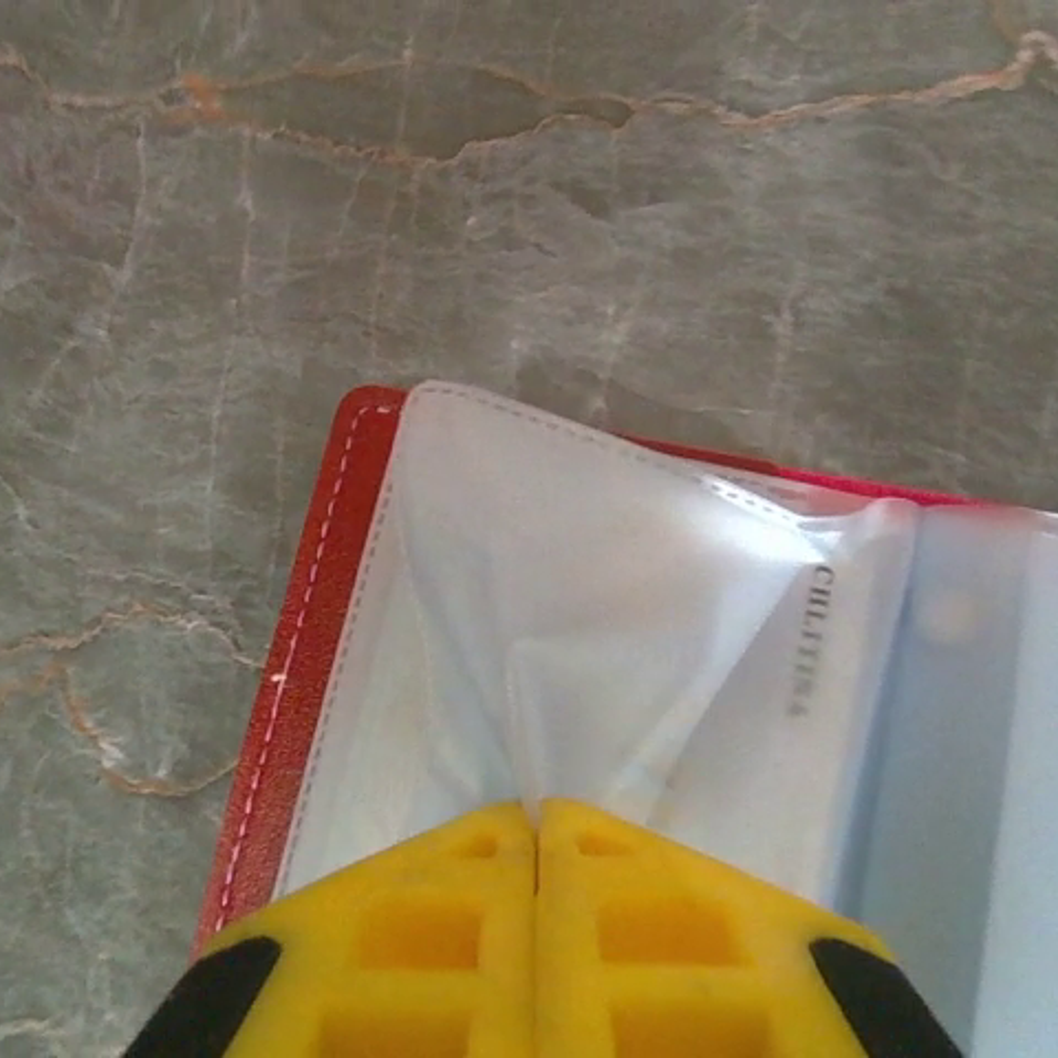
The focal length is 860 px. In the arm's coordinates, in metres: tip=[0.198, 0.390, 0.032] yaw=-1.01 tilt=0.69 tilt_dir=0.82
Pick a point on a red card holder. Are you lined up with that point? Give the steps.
Red card holder: pixel (325, 585)
Going straight down, the gripper lands at: (570, 827)
Offset right in the picture ≈ -0.032 m
Offset up in the picture ≈ 0.031 m
Picture right, in the arm's axes = (cos(yaw), sin(yaw)) = (cos(-1.01), sin(-1.01)) = (0.532, -0.847)
Picture up, in the arm's axes = (-sin(yaw), cos(yaw)) = (0.847, 0.532)
Move = offset right × picture right + offset up × picture up = -0.032 × (0.532, -0.847) + 0.031 × (0.847, 0.532) = (0.009, 0.044) m
Target = tip + move = (0.198, 0.390) + (0.009, 0.044) = (0.207, 0.434) m
Distance to move = √(0.009² + 0.044²) = 0.045 m
Lined up (within 0.02 m)? 0.045 ≥ 0.02, so no
